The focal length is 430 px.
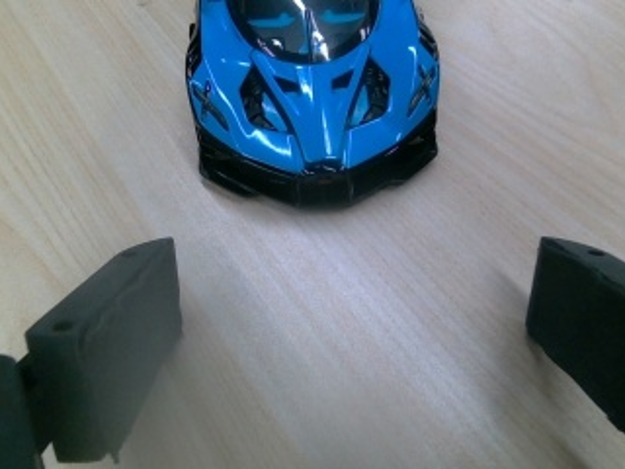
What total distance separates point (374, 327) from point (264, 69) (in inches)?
2.87

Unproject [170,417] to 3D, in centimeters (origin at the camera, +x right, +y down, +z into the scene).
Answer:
(-3.2, 4.1, 9.6)

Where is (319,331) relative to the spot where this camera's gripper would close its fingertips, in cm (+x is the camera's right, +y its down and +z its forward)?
(-0.8, 1.7, -0.8)

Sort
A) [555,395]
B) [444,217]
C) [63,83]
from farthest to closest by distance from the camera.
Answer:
[63,83] → [444,217] → [555,395]

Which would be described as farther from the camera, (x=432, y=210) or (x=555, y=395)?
(x=432, y=210)

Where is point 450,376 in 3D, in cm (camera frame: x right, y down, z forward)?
(3.2, 3.3, 9.9)

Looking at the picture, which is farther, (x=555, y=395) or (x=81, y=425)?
(x=555, y=395)

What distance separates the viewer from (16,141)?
13.5 centimetres

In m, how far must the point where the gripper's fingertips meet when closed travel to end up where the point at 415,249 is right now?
0.018

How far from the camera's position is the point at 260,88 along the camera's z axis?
11.2 cm

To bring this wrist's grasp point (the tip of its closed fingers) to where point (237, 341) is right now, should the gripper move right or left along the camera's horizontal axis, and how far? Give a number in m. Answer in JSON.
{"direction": "left", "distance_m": 0.028}

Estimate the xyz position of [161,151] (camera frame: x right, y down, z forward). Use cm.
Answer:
(-4.7, -2.6, 13.2)

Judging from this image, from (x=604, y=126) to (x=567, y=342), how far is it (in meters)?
0.089

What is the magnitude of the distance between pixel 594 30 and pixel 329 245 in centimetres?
13.2

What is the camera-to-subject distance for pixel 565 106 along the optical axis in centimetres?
13.7

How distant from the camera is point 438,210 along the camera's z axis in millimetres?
120

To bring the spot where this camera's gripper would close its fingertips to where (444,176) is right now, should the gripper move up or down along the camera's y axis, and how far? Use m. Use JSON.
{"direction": "up", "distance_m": 0.023}

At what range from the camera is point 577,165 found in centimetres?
12.6

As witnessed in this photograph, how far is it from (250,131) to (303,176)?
18 mm

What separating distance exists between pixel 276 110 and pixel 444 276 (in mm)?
62

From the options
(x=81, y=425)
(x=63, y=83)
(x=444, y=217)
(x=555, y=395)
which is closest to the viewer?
(x=81, y=425)

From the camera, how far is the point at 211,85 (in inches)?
4.38

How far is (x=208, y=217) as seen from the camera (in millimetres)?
120

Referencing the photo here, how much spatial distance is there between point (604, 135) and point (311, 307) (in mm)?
106

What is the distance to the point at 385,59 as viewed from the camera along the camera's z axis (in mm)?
114

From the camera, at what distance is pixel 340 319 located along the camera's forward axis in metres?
0.106
